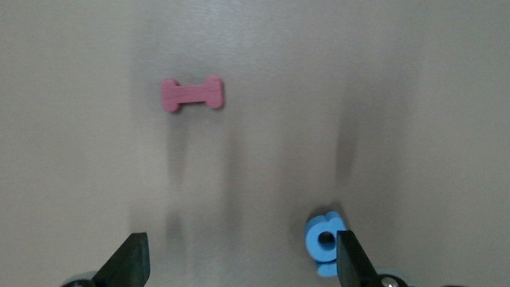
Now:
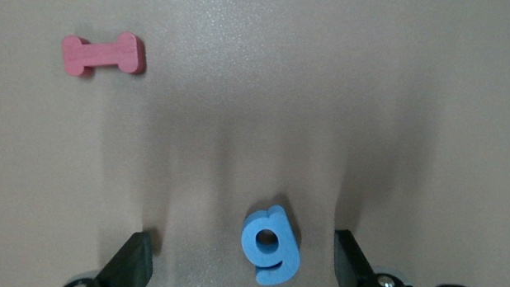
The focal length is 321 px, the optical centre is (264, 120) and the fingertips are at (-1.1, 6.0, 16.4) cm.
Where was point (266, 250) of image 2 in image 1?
[325, 248]
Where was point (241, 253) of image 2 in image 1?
[305, 251]
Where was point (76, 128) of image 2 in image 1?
[169, 152]
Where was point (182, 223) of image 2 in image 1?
[255, 228]
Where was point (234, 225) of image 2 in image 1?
[298, 228]
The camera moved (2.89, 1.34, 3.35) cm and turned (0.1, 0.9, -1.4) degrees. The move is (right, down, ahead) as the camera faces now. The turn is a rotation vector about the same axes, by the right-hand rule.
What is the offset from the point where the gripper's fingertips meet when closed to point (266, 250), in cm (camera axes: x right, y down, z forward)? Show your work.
Match in image 1: (325, 248)
Lens distortion: small
Corrected for the turn = (325, 248) rotated by (-0.1, -0.9, 1.4) degrees = (317, 250)
Parallax in x = 317 - 266 = 51 px
Pixels from centre = 317 - 264 = 53 px
Depth = (focal length × move right - pixels from centre × move ahead) / parallax = (321 × 2.89 - 53 × 3.35) / 51 = (927.69 - 177.55) / 51 = 750.14 / 51 = 14.7 cm
Right of the camera = (x - centre x) × depth / focal length = (266 - 264) × 14.7 / 321 = 0.1 cm
Down from the camera = (y - centre y) × depth / focal length = (250 - 120) × 14.7 / 321 = 6.0 cm
From the fingertips = (right, down, depth) - fingertips = (0.1, 6.0, 14.7) - (-1.1, 6.0, 16.4) = (1.2, 0.0, -1.7) cm
Would closing now pinch that exact spot? yes
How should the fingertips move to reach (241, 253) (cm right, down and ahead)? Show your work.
Match in image 1: (305, 251)
Lens distortion: small
Corrected for the turn = (305, 251) rotated by (-0.1, -0.9, 1.4) degrees = (297, 252)
Parallax in x = 297 - 241 = 56 px
Pixels from centre = 297 - 264 = 33 px
Depth = (focal length × move right - pixels from centre × move ahead) / parallax = (321 × 2.89 - 33 × 3.35) / 56 = (927.69 - 110.55) / 56 = 817.14 / 56 = 14.6 cm
Right of the camera = (x - centre x) × depth / focal length = (241 - 264) × 14.6 / 321 = -1.0 cm
Down from the camera = (y - centre y) × depth / focal length = (253 - 120) × 14.6 / 321 = 6.0 cm
From the fingertips = (right, down, depth) - fingertips = (-1.0, 6.0, 14.6) - (-1.1, 6.0, 16.4) = (0.1, 0.0, -1.8) cm
Would closing now pinch that exact spot? yes
